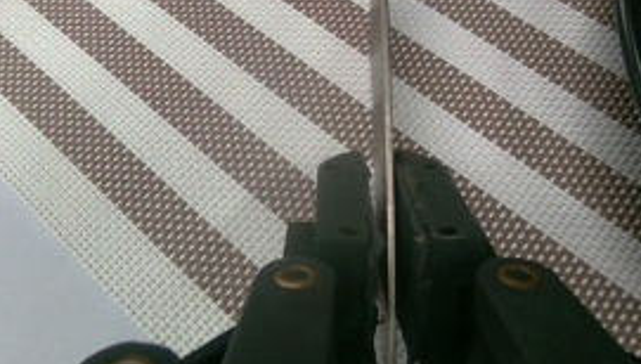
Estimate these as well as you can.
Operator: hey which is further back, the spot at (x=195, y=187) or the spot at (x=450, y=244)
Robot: The spot at (x=195, y=187).
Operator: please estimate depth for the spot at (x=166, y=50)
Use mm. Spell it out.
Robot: One hundred thirty-five millimetres.
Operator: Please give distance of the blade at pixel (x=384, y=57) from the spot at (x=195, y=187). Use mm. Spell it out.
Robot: Fifty-three millimetres.
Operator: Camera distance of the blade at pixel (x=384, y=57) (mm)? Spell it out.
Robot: One hundred ten millimetres.
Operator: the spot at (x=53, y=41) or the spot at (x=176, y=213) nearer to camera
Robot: The spot at (x=176, y=213).
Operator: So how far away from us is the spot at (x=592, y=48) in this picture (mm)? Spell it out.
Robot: One hundred twenty-six millimetres.
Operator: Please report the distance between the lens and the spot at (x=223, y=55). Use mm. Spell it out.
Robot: One hundred thirty-four millimetres.
